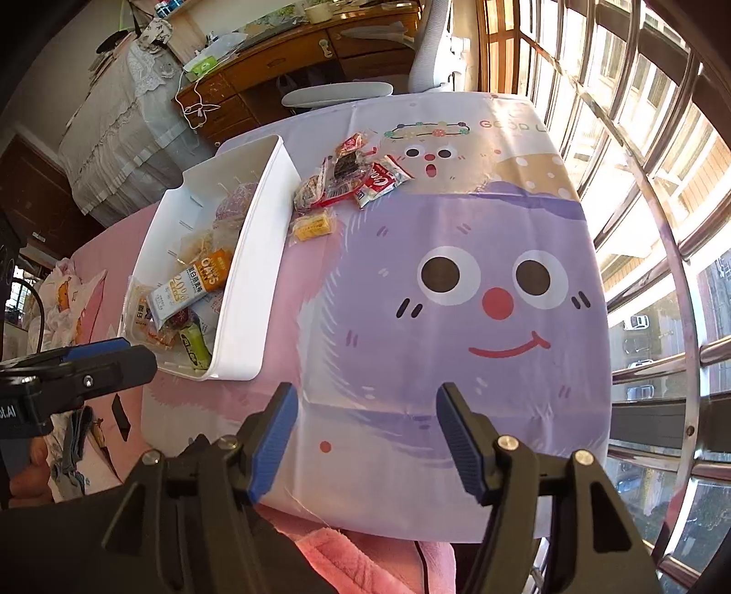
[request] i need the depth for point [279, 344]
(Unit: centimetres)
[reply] Roughly 30.9 cm
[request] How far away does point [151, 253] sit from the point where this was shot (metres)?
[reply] Roughly 0.349 m
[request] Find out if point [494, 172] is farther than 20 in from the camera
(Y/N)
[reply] N
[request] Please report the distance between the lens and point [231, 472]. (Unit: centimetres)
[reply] Roughly 6.6 cm
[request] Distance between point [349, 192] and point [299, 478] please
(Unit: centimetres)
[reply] Roughly 34.3 cm
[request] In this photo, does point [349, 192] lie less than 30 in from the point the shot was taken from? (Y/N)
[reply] Y
